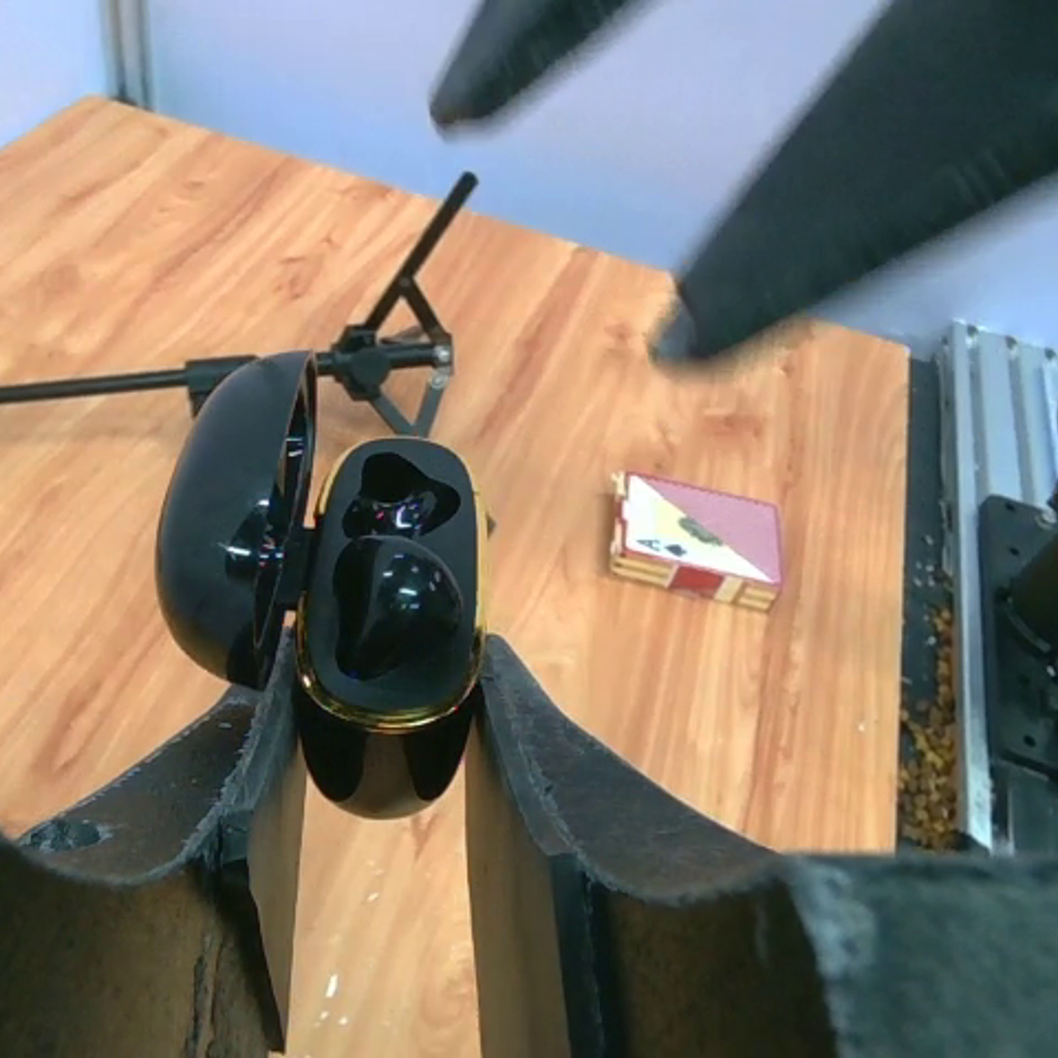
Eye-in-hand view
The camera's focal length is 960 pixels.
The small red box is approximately 92 millimeters in width.
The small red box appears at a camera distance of 522 millimeters.
